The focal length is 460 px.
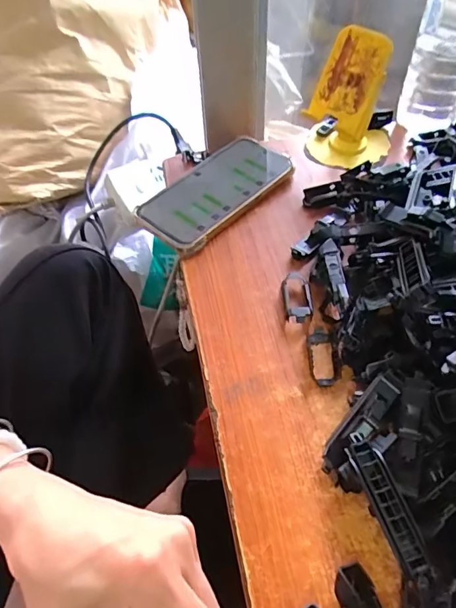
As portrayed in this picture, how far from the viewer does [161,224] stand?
1.452 feet

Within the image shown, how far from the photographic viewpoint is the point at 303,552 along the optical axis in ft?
0.922

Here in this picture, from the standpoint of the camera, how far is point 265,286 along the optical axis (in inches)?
16.17

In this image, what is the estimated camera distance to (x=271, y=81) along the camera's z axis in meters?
0.733

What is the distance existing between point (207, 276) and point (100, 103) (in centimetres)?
38.4

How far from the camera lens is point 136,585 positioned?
188 mm

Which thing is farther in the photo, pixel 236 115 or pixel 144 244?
pixel 144 244

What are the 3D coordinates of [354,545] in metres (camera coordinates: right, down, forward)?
(0.077, 0.147, 0.283)

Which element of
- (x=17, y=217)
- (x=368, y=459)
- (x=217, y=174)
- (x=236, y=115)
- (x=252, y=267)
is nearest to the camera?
(x=368, y=459)

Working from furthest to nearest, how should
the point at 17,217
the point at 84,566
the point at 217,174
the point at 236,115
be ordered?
the point at 17,217
the point at 236,115
the point at 217,174
the point at 84,566

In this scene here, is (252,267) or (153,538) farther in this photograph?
(252,267)

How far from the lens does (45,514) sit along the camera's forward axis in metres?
0.222

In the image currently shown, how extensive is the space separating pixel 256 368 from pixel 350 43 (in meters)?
0.333

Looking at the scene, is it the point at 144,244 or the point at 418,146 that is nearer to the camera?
the point at 418,146

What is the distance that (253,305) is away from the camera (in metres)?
0.397

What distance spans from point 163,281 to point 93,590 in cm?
46.7

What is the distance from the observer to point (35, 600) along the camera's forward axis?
196 mm

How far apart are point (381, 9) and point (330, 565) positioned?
0.574 meters

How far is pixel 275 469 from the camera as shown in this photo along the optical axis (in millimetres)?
310

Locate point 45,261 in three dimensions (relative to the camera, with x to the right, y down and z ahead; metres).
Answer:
(-0.151, -0.035, 0.382)

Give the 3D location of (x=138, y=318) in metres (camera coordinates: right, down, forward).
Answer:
(-0.086, 0.014, 0.445)

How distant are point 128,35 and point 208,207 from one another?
367 millimetres

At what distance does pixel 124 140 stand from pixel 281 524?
55.5 cm
